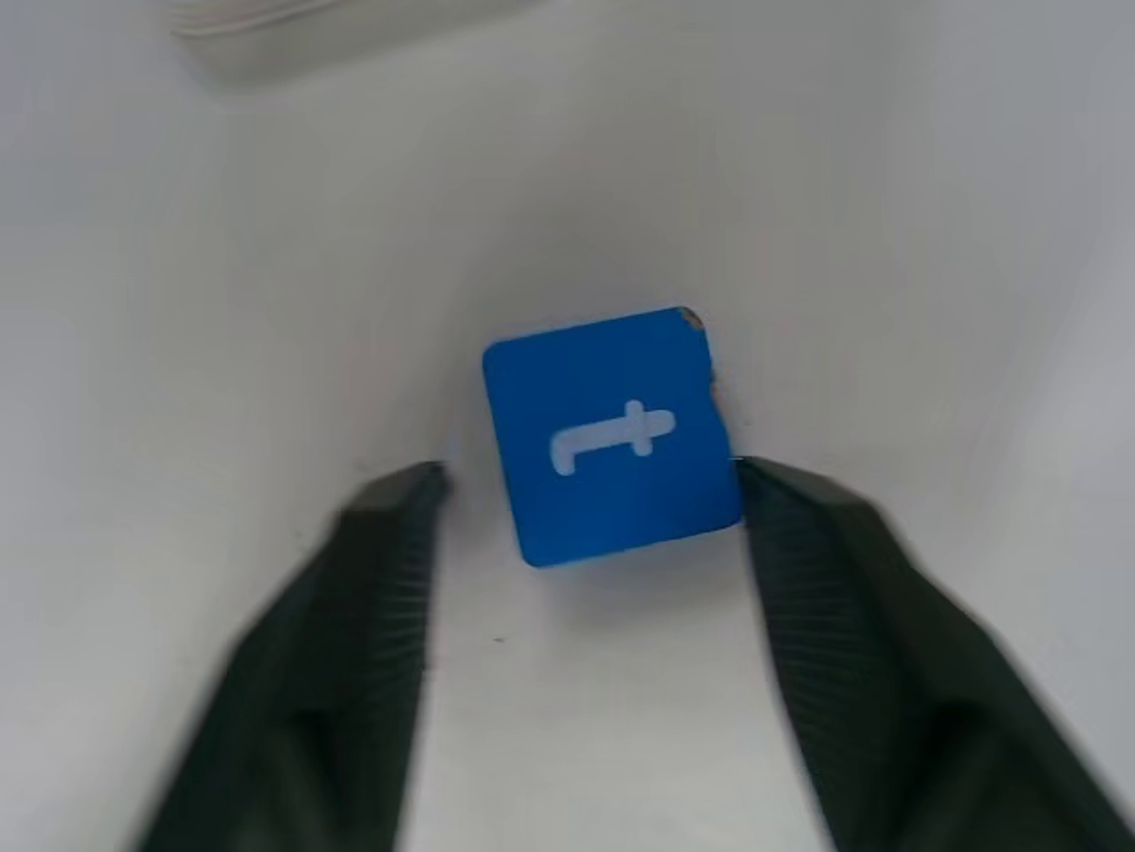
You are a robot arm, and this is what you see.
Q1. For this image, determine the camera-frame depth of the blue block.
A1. 3.9 inches

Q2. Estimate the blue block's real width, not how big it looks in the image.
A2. 1.3 inches

